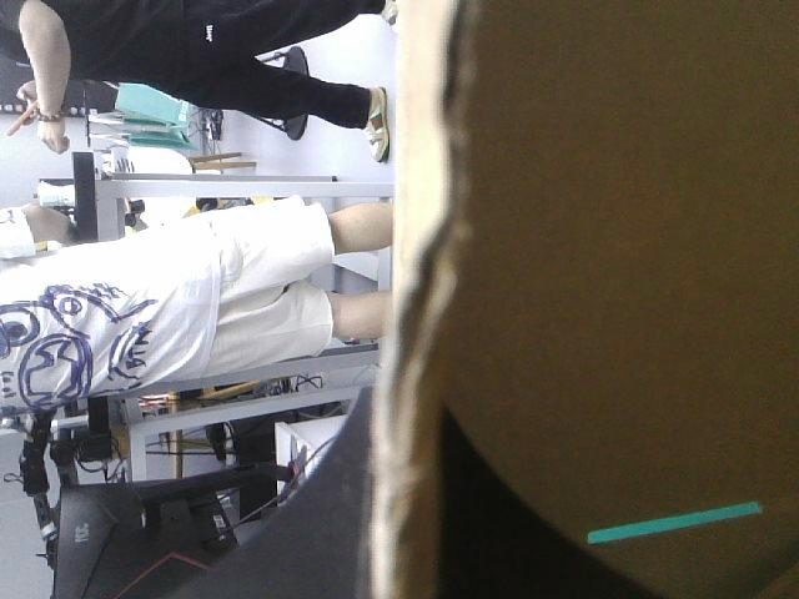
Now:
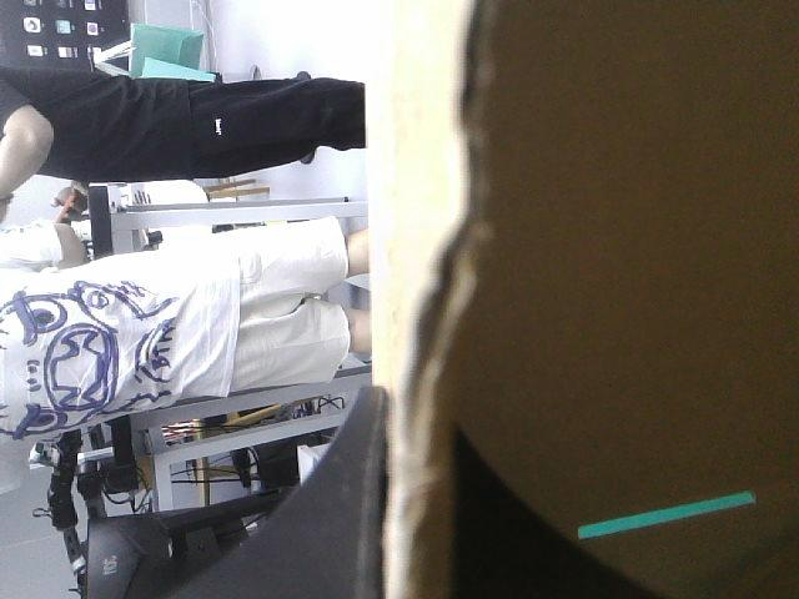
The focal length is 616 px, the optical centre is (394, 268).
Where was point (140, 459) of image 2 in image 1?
[115, 429]
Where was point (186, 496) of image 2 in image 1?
[159, 466]
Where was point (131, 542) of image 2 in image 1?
[104, 510]
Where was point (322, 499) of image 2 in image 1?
on the gripper
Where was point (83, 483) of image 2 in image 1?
[55, 450]
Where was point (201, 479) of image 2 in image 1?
[174, 451]
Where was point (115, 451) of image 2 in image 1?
[90, 420]
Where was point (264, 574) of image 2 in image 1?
on the gripper
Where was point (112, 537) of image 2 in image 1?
[85, 505]
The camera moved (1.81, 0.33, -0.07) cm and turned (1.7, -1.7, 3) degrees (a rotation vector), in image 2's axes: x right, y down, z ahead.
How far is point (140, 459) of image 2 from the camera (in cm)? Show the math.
Match in image 1: (115, 429)
Lens distortion: small
Without the rotation = (115, 429) rotated by (-1.7, 1.7, -3) degrees = (144, 460)
Disparity in x = 144 − 140 = 4 px, too small to triangulate
Depth ≈ 276.5 cm
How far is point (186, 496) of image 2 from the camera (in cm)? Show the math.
Match in image 1: (159, 466)
Lens distortion: small
Without the rotation = (159, 466) rotated by (-1.7, 1.7, -3) degrees = (189, 496)
Disparity in x = 189 − 186 = 3 px, too small to triangulate
Depth ≈ 335.5 cm
